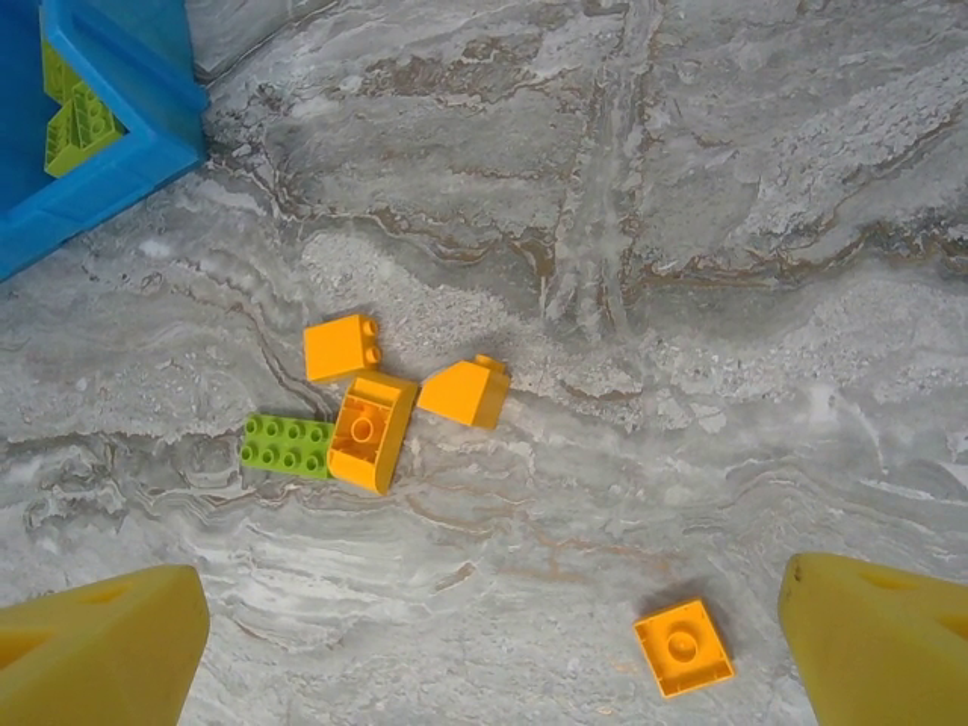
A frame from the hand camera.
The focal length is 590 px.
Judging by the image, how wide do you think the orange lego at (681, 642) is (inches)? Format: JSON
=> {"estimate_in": 1.2}
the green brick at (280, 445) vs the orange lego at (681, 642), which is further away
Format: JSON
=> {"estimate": "green brick"}
